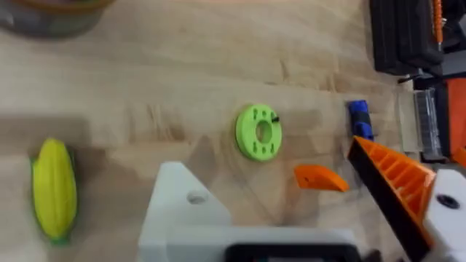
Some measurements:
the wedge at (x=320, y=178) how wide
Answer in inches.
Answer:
It measures about 1.6 inches.
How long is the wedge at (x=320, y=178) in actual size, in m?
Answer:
I'd put the wedge at (x=320, y=178) at 0.086 metres.
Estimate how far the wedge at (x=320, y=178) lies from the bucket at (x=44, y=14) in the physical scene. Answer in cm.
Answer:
About 42.5 centimetres apart.
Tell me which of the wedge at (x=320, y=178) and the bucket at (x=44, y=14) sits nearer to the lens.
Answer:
That would be the bucket.
